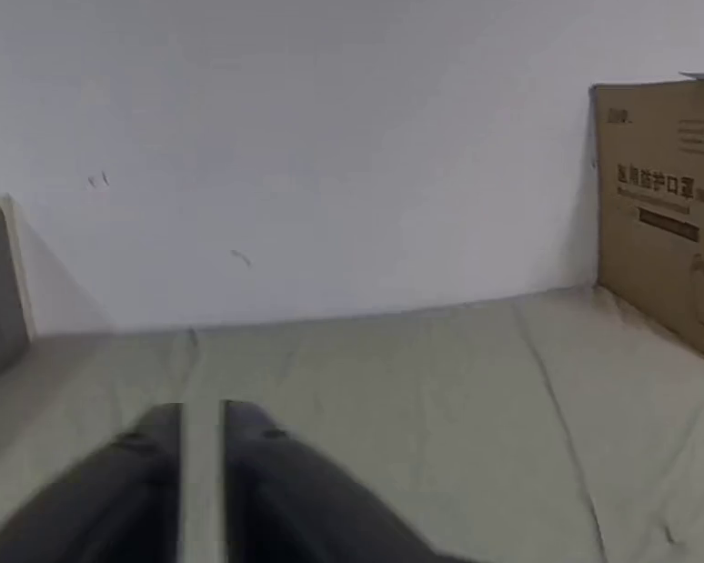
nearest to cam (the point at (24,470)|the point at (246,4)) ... The point at (24,470).
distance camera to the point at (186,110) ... 108.6 cm.
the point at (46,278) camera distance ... 116.0 cm.
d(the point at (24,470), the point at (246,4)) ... 104.0 cm.
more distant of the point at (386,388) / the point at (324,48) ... The point at (324,48).
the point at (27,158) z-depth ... 106.7 cm.
